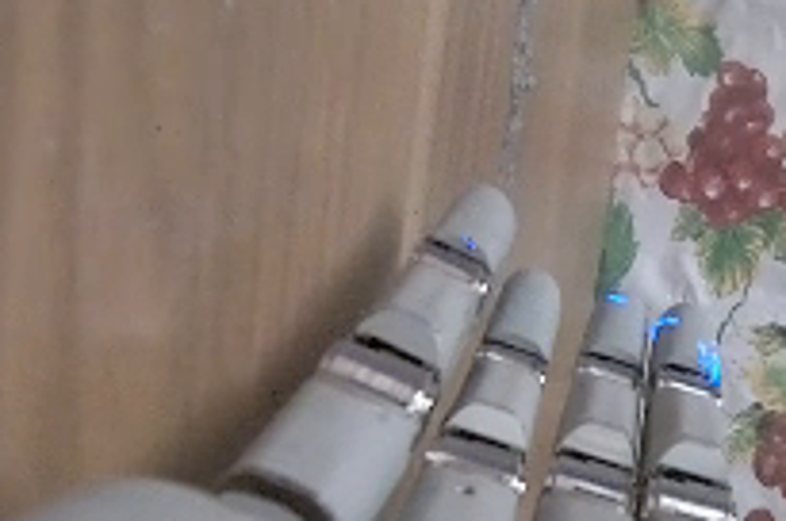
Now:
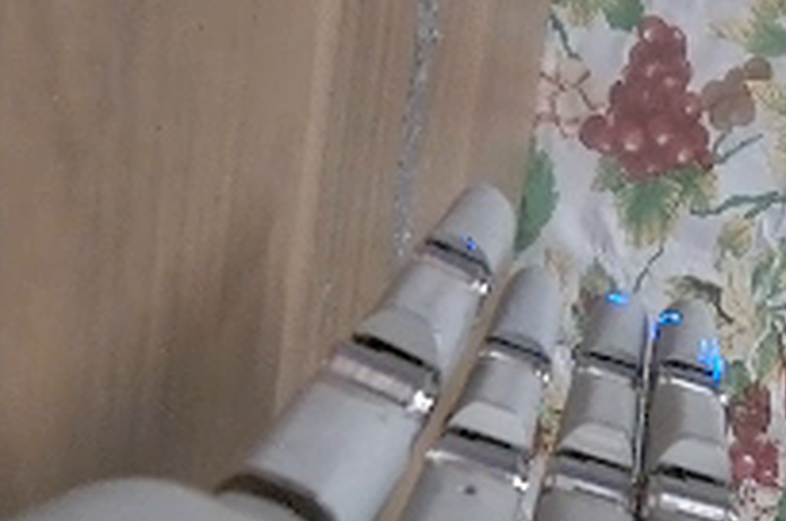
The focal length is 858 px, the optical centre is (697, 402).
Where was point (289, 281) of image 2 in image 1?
hidden
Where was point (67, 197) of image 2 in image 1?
[161, 258]
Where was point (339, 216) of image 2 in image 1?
hidden
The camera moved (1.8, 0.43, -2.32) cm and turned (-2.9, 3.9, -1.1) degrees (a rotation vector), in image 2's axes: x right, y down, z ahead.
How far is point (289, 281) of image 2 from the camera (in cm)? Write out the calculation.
Same point in image 1: hidden, so can't triangulate
Estimated depth ≈ 21.2 cm
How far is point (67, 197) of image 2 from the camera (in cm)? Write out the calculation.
Same point in image 1: (161, 258)
Lens distortion: small, but non-square pixels can throw off triangulation
Estimated depth ≈ 12.7 cm
